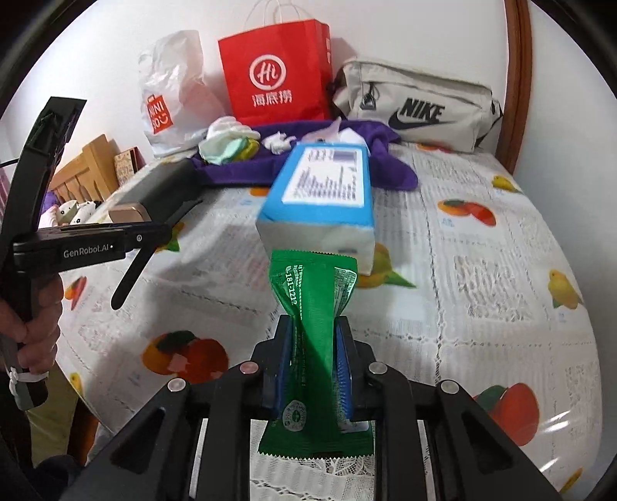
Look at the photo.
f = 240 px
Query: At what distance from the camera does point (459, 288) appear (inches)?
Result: The z-distance from the camera to point (459, 288) is 7.1 inches.
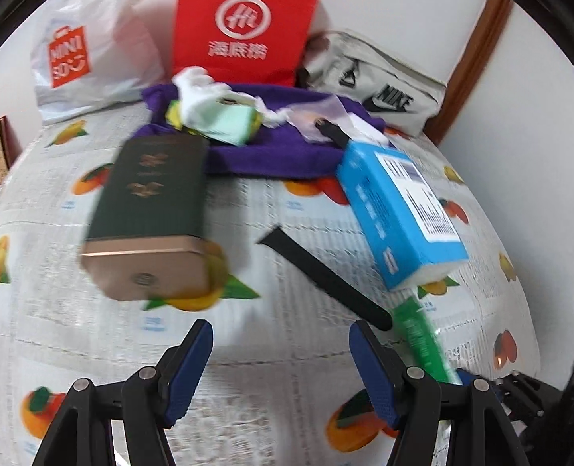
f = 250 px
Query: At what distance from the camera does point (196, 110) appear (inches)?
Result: The z-distance from the camera to point (196, 110) is 8.6 inches.
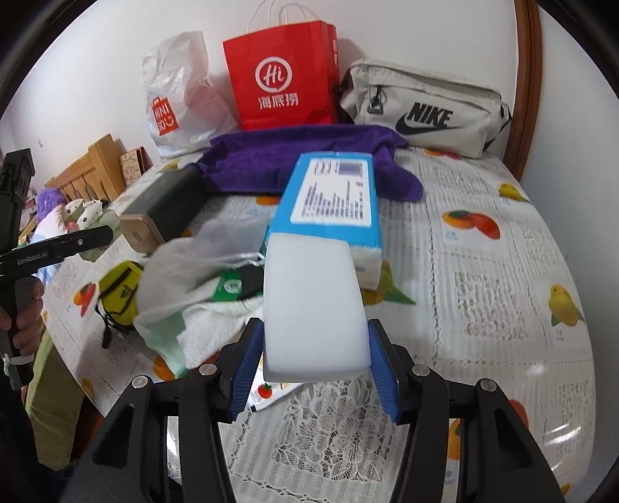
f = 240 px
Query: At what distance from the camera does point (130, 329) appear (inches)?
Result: The z-distance from the camera to point (130, 329) is 7.0 inches.
